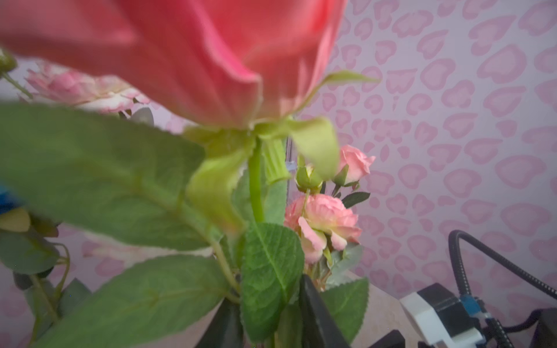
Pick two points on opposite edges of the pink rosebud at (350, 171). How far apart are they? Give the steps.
Real size ≈ 5.2 cm
Edge pixels: (345, 184), (359, 150)
Apparent size = √((359 - 345)² + (184 - 150)²) = 37 px
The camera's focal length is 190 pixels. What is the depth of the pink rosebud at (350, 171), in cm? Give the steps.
Depth = focal length · real size / apparent size = 190 · 5.2 / 37 = 26.7 cm
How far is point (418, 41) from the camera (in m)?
0.525
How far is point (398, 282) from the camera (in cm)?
65.0
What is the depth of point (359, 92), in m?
0.644
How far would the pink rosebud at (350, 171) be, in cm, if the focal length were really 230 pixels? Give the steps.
Depth = focal length · real size / apparent size = 230 · 5.2 / 37 = 32.3 cm
